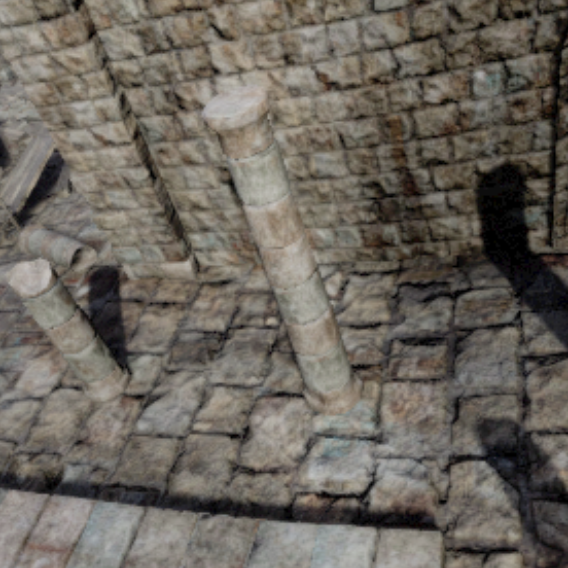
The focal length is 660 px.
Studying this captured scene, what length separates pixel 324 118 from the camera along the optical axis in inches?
355

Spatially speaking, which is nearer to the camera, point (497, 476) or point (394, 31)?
point (497, 476)

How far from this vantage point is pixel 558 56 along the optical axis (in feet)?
25.8

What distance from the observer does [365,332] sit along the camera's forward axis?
9126 mm

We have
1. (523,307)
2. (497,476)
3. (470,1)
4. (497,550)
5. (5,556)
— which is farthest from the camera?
(523,307)

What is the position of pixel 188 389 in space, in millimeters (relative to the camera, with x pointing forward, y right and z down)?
(9098, -1330, 1511)

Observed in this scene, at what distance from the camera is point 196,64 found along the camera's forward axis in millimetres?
8927

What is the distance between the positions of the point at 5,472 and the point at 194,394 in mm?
2743

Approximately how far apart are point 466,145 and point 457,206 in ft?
3.12

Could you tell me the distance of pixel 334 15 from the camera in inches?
321

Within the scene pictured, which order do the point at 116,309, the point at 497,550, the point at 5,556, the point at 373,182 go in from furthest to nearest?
the point at 116,309, the point at 373,182, the point at 5,556, the point at 497,550

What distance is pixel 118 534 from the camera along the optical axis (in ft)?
23.2

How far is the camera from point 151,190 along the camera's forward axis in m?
10.1

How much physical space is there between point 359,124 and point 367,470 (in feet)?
14.9

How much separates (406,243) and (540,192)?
6.57 feet

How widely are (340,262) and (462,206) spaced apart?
2.12m

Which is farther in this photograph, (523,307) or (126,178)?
(126,178)

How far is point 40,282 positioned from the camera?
8.24 meters

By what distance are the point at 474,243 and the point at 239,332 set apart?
369cm

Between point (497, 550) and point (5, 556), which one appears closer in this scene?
point (497, 550)

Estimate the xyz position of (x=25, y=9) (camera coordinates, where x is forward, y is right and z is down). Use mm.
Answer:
(8588, -3217, -3380)

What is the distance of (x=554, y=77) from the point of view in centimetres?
801

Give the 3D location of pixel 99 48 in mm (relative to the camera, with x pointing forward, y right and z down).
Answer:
(8968, -2408, -3040)
